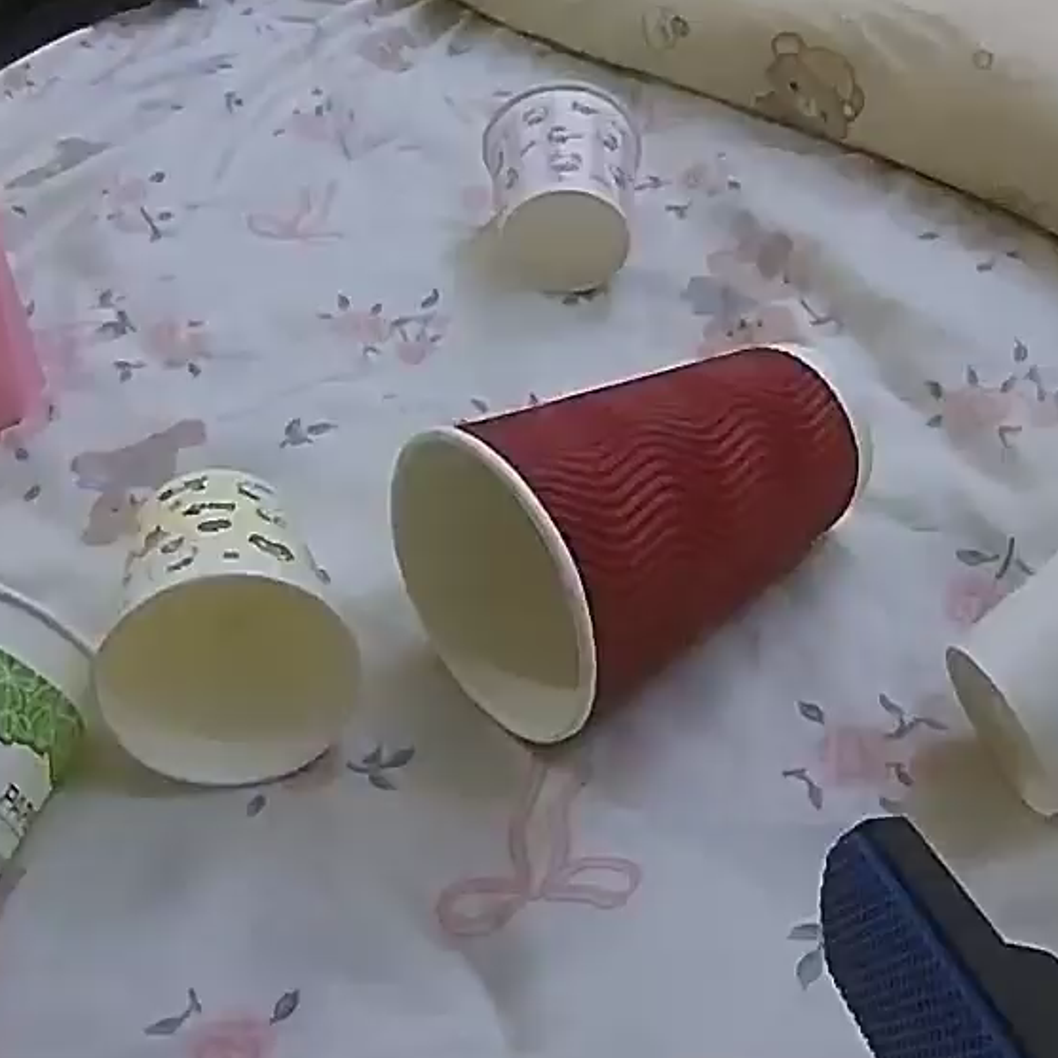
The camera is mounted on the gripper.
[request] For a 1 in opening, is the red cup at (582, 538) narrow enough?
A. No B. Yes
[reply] A.
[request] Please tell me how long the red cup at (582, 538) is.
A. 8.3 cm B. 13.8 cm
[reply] B.
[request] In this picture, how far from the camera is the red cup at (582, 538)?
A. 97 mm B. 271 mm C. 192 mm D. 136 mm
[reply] B.
